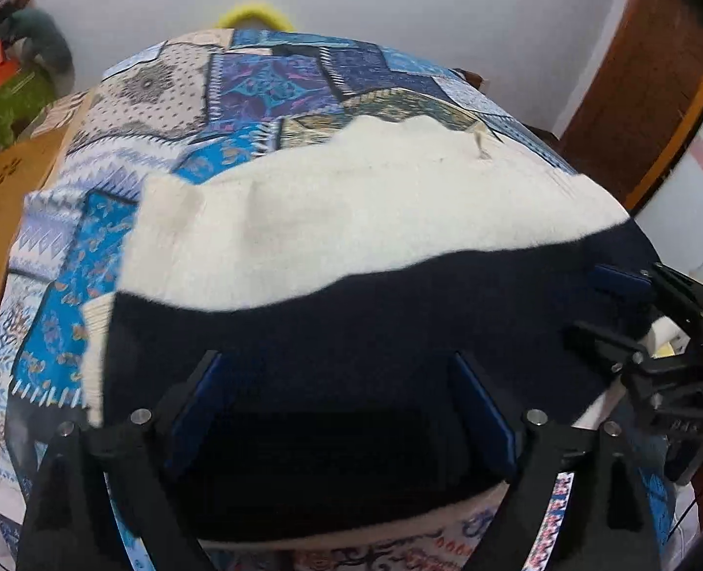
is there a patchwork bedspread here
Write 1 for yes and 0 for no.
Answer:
1
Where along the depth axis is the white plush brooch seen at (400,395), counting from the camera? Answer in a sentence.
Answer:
I can't spot any white plush brooch.
